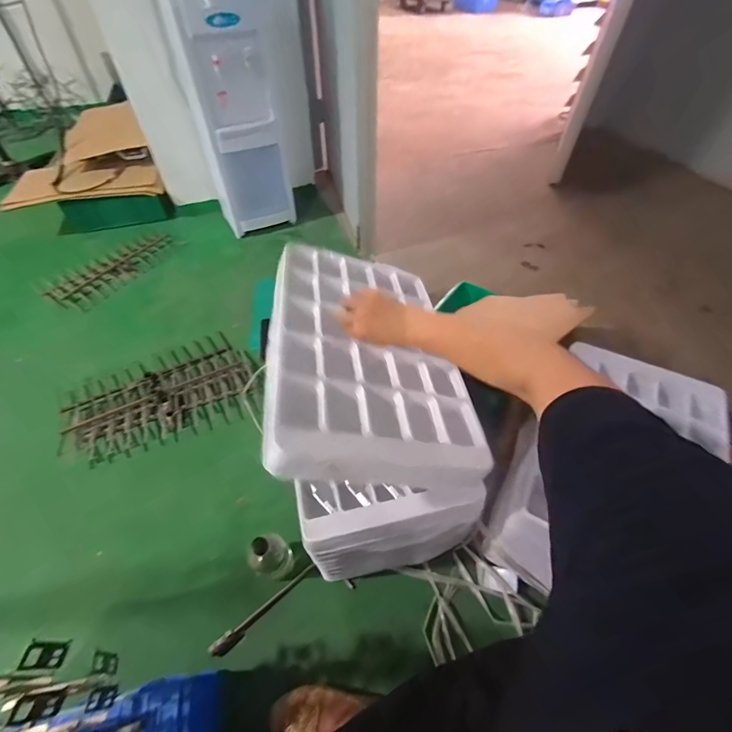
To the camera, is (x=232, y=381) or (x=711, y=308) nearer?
(x=232, y=381)

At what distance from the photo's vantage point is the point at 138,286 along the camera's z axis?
4.736 ft

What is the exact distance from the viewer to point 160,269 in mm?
1504

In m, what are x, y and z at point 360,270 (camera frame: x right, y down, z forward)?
(-0.012, -0.209, 0.806)

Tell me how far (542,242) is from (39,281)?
6.691 feet

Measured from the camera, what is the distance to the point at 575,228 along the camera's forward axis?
151.2 centimetres

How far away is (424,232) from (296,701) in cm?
171.1

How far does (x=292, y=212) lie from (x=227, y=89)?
49.0 cm

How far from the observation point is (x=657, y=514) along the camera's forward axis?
0.822ft

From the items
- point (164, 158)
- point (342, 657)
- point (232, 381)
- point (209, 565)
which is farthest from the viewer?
point (164, 158)

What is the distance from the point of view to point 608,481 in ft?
0.886

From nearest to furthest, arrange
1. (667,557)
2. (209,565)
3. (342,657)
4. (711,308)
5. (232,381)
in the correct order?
(667,557) → (342,657) → (209,565) → (232,381) → (711,308)

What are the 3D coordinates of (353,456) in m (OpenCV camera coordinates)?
(-0.016, 0.117, 0.475)

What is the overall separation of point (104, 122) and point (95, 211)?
1.591 ft

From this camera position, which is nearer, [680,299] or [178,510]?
[178,510]

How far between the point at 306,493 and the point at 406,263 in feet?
4.407

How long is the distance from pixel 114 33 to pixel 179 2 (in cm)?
38.2

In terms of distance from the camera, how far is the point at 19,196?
1.402 m

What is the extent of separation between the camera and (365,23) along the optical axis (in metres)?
0.971

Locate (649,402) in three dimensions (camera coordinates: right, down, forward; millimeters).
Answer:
(588, 77, 762)

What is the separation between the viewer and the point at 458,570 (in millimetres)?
799

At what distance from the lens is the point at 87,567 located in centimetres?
107.5

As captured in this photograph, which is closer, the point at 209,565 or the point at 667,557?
the point at 667,557
